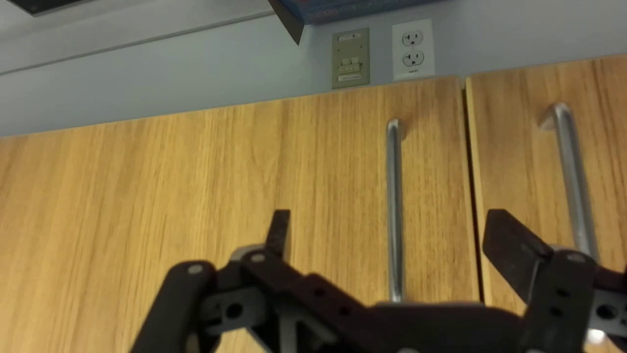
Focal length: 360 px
How far does the spot at <242, 23> lie from the point of view of this shot (metres)? Leave out the unit.
0.781

In terms of depth, which comes first from the camera: the spot at <448, 49> or the spot at <5, 78>?
spot at <448, 49>

Find the depth of the spot at <339, 27>. (Unit: metres) Leave out the unit.
0.697

how far away is the spot at <242, 23> from the spot at <349, 171>
(Unit: metres) Leave out the unit.
0.673

